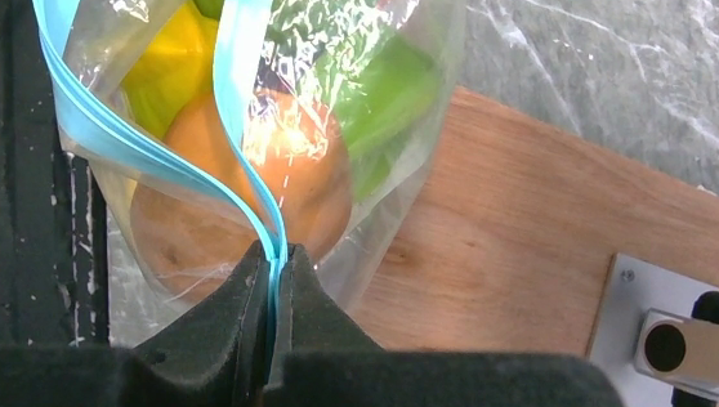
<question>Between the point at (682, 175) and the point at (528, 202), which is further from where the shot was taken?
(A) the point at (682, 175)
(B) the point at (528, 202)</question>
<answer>A</answer>
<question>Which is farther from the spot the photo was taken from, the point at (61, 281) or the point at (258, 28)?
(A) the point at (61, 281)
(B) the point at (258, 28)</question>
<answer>A</answer>
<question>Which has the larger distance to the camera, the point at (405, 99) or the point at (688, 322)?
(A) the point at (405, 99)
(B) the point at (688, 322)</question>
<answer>B</answer>
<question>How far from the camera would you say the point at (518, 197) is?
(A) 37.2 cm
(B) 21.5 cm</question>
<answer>A</answer>
